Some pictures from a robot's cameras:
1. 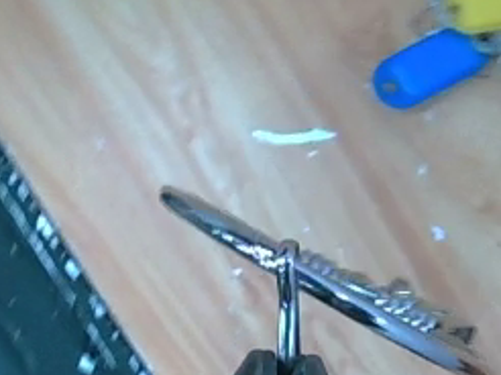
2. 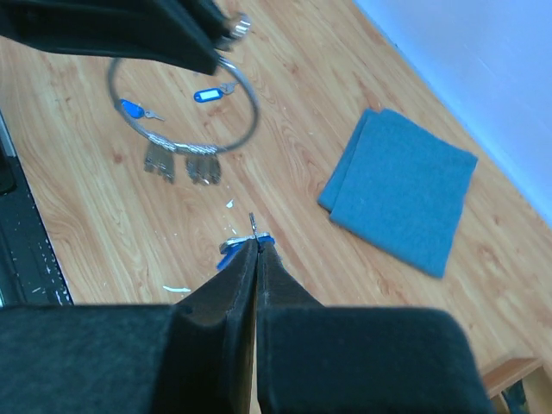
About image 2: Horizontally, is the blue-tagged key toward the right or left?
left

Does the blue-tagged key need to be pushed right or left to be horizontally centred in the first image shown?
left

